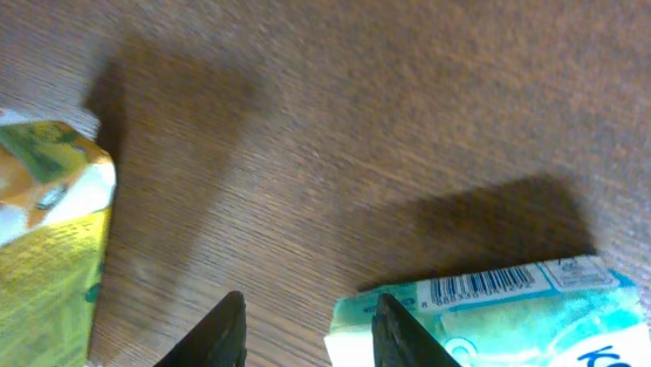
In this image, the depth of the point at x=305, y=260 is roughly 5 in.
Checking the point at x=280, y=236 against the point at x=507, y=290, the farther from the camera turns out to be the point at x=280, y=236.
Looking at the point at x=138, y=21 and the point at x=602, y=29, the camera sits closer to the point at x=602, y=29.
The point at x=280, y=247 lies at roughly 5 in from the camera.
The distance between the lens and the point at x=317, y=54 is 4 in.
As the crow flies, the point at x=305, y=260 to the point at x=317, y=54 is 3 in.
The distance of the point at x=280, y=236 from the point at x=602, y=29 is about 4 in.
